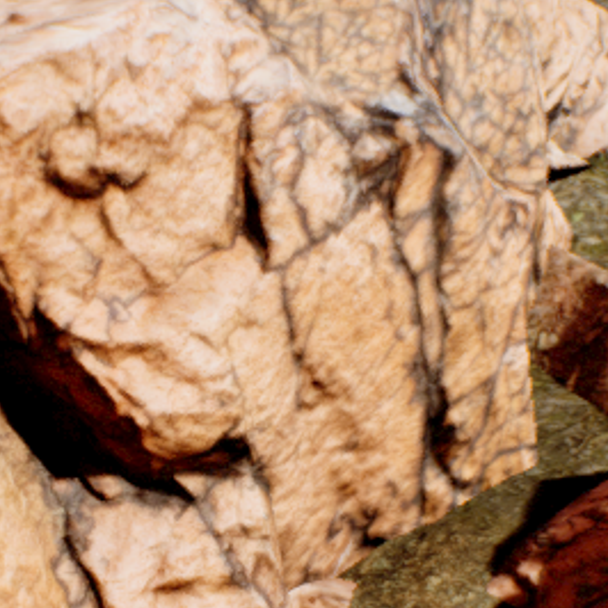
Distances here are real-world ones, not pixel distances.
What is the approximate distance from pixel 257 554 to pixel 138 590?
2.81 m

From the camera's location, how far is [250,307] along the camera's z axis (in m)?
15.7

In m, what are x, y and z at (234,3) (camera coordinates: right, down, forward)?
(-1.81, -6.70, 18.49)

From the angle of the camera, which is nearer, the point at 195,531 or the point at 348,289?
the point at 195,531

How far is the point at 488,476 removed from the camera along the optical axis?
23.8 meters

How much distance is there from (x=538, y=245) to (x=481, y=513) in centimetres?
812

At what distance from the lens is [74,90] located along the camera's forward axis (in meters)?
13.7

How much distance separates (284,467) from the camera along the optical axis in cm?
1727

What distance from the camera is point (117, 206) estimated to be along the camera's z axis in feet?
48.3

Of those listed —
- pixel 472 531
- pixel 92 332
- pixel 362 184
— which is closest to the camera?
pixel 92 332

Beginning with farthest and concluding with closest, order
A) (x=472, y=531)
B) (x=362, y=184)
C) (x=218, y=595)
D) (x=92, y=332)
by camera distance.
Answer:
1. (x=472, y=531)
2. (x=362, y=184)
3. (x=218, y=595)
4. (x=92, y=332)

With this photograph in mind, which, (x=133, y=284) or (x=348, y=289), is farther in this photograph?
(x=348, y=289)

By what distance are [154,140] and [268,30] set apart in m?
4.72

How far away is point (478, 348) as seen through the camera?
69.3ft

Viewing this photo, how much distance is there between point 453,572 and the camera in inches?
806

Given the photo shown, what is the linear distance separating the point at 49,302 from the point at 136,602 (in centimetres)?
673

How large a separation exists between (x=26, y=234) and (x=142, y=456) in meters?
5.15

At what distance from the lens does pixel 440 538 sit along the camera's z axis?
72.2 feet

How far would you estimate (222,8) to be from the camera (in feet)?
58.8

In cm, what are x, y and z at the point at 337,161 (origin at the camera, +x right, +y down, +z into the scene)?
(54, -288, 1691)

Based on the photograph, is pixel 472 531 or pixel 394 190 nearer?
pixel 394 190

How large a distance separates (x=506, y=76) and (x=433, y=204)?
5.59 m

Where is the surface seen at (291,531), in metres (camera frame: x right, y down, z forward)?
(-0.33, 5.87, 18.35)
